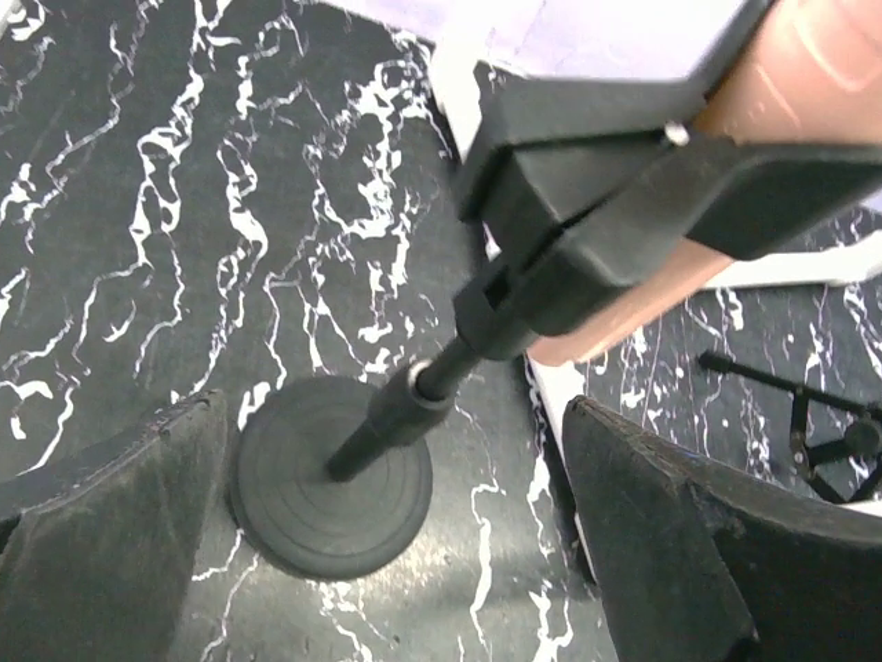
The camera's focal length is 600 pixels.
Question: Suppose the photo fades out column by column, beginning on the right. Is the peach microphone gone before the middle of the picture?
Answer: yes

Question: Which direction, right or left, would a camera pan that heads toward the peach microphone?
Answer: right

